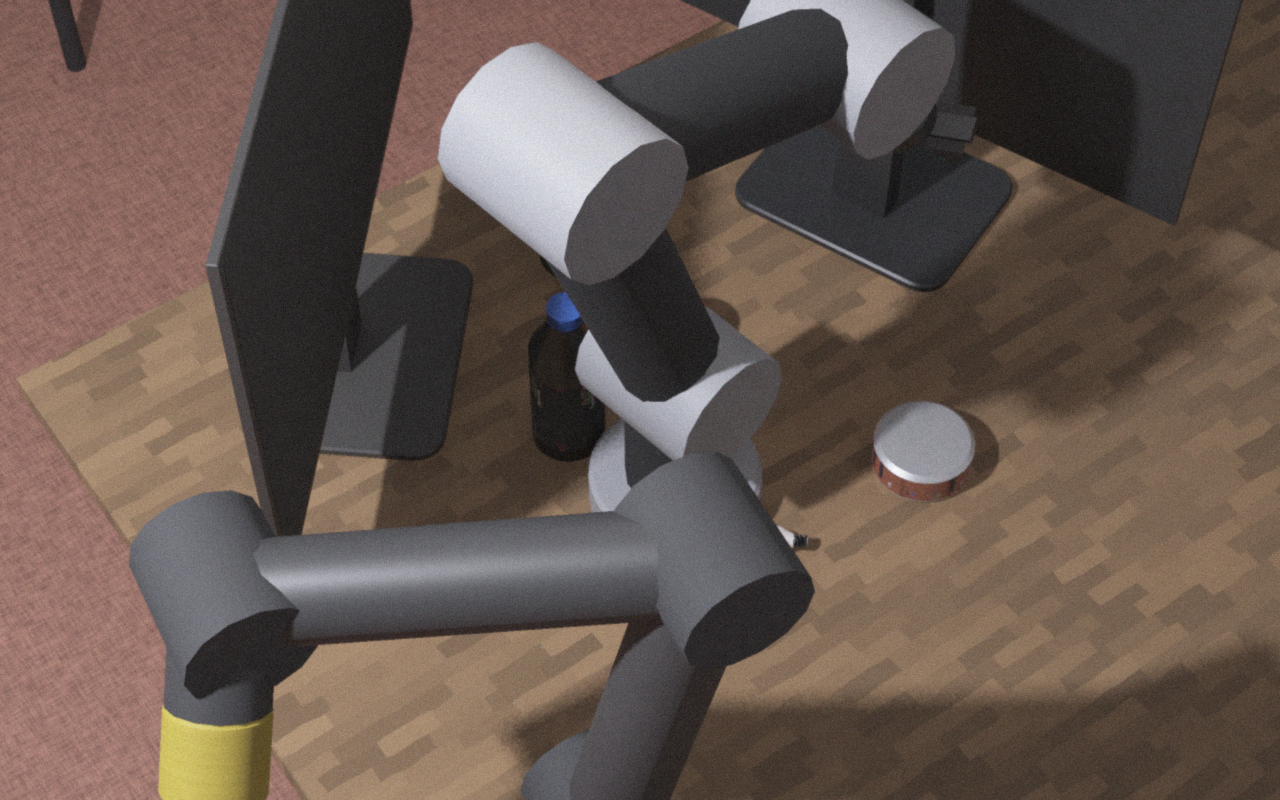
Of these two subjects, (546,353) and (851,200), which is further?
(851,200)

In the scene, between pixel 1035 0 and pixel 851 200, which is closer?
pixel 1035 0

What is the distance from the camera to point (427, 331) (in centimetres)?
199.0

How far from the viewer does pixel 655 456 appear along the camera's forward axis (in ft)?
5.878

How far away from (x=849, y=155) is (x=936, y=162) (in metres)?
0.116

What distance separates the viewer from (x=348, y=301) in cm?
186.8

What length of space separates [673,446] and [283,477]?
0.964ft

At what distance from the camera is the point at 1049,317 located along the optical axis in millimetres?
2016

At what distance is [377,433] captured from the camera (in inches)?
75.71

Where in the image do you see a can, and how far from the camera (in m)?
[922, 451], 1.884 m

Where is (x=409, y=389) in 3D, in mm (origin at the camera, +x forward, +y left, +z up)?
(1951, 199, 9)

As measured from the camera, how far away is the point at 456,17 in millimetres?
3244

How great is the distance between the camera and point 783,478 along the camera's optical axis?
6.265 ft

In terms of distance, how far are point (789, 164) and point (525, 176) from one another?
2.419ft

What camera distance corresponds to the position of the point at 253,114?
4.897ft

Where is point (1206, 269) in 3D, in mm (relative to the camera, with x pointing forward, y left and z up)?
(2051, -513, 118)

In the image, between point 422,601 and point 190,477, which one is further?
point 190,477

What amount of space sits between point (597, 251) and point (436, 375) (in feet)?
1.807
